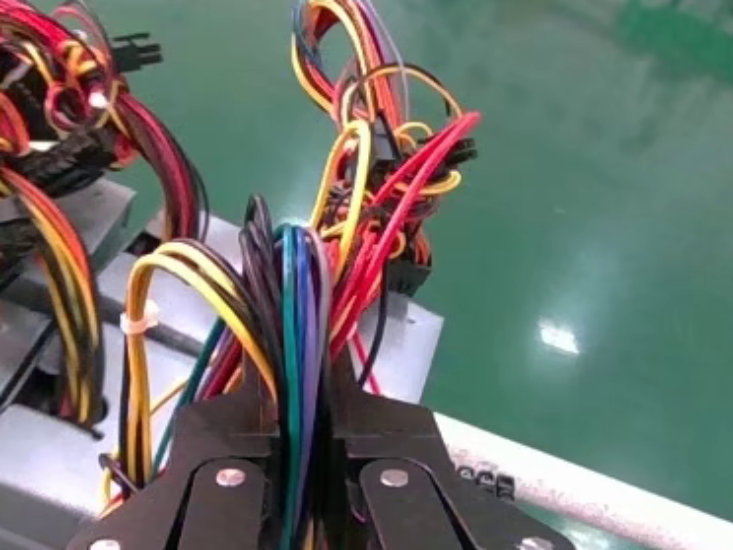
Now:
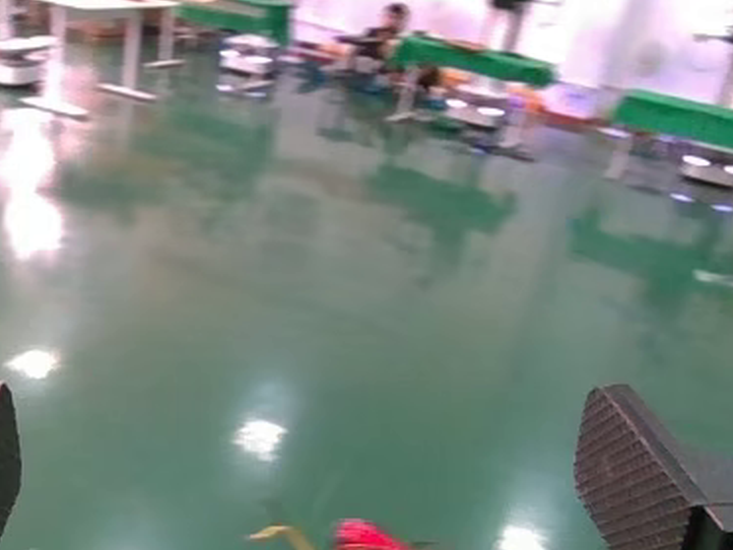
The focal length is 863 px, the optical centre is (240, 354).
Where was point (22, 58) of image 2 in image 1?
out of view
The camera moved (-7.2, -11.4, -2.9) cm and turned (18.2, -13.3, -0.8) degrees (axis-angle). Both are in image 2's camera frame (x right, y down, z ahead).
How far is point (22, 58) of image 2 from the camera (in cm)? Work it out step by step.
In image 1: out of view, so can't triangulate
Depth by eye: about 490.9 cm
